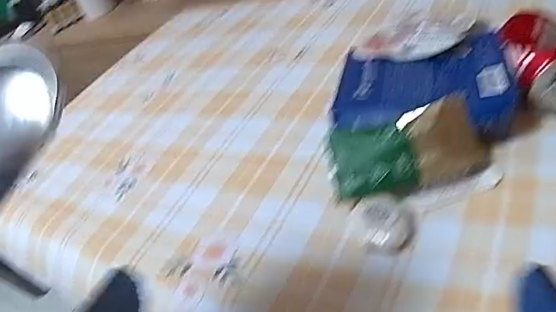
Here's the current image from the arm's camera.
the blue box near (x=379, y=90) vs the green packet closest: green packet
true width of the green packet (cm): 6.1
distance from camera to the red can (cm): 34.7
